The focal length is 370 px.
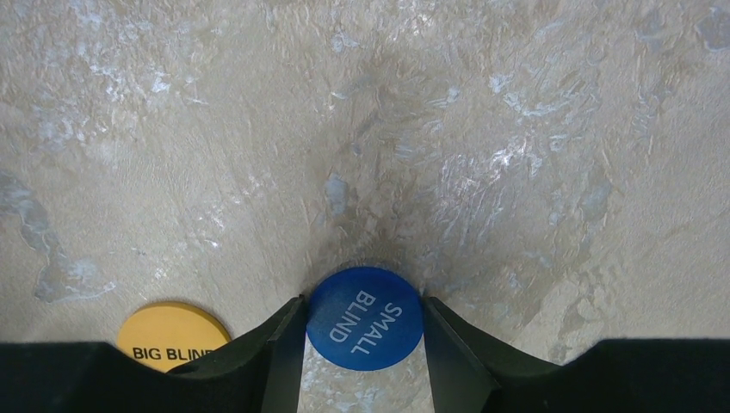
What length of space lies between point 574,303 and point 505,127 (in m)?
0.082

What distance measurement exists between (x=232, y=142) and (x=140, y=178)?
0.037 metres

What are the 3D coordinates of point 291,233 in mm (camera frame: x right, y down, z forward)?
(-31, 9, 143)

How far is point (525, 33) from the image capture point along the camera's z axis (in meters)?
0.121

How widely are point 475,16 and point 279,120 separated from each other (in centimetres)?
7.3

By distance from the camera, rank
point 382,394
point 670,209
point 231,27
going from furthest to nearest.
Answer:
point 382,394 > point 670,209 > point 231,27

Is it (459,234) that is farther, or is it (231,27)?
(459,234)

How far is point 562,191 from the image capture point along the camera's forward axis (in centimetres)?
14.0

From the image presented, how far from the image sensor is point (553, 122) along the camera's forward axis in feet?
0.430

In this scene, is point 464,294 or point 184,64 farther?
point 464,294

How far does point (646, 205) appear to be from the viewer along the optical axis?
0.467 ft

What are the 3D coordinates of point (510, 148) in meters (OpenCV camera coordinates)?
(0.050, -0.023, 0.134)

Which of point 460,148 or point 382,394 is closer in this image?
point 460,148

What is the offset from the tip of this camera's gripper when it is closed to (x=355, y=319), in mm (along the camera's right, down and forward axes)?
(-4, 7, 1)

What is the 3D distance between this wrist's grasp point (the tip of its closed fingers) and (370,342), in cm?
1.8

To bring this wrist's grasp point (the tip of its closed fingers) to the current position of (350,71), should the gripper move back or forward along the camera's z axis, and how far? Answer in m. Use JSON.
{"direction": "back", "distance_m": 0.022}

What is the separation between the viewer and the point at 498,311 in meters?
0.157

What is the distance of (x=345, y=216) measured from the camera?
141 mm

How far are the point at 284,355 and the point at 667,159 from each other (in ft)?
0.488

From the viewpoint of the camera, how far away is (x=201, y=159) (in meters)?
0.133

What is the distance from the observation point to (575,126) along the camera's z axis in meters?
0.132

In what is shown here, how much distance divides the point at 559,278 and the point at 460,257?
0.141ft

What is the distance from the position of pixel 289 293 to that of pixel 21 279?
0.107m

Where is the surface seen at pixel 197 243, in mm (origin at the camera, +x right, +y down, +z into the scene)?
(-67, 12, 144)

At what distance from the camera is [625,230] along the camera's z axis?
146mm

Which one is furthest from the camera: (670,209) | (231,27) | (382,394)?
(382,394)

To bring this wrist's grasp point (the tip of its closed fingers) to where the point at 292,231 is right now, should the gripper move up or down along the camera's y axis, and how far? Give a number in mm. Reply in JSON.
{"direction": "up", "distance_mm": 28}
